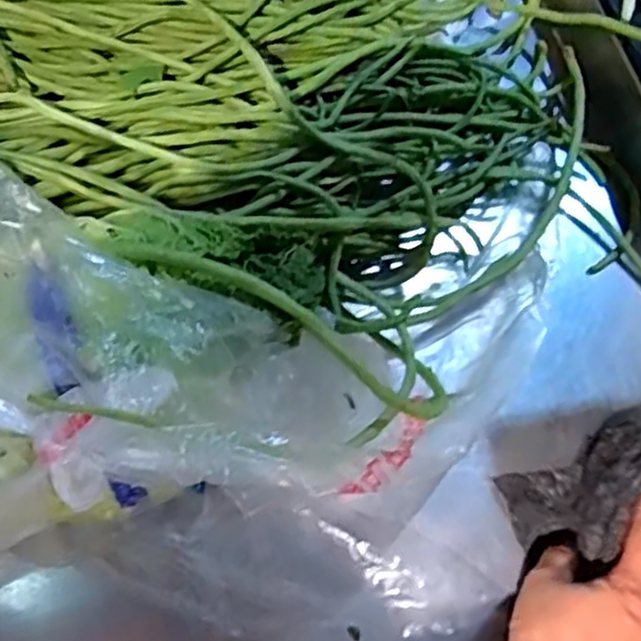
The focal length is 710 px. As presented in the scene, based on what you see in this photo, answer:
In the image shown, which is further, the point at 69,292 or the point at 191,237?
the point at 191,237

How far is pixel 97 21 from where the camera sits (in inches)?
19.33

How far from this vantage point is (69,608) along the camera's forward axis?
0.429 meters

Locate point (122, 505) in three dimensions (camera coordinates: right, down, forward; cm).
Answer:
(-10.3, 9.4, 36.6)

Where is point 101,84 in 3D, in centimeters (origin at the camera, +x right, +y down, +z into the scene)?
(-15.8, -17.1, 48.3)

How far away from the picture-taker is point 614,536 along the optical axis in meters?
0.441

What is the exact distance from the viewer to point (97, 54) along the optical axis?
1.600 ft

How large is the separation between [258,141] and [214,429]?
238 mm

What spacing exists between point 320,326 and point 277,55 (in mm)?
254

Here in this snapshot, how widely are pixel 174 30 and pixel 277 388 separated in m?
0.296

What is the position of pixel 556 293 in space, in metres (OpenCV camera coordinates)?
(0.173, -0.023, 0.548)

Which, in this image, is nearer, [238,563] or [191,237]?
[191,237]

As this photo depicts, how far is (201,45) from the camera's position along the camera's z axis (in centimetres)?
49.8

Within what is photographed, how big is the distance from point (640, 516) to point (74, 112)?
0.436m

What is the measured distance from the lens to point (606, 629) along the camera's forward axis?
1.312ft

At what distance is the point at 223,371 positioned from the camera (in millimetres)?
336

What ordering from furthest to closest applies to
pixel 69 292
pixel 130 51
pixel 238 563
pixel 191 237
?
pixel 130 51
pixel 238 563
pixel 191 237
pixel 69 292

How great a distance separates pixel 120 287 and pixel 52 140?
21.2 cm

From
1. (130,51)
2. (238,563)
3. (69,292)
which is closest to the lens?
(69,292)

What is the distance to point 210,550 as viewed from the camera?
0.447 metres

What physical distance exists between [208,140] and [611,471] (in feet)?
1.077

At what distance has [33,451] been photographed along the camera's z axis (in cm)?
33.7
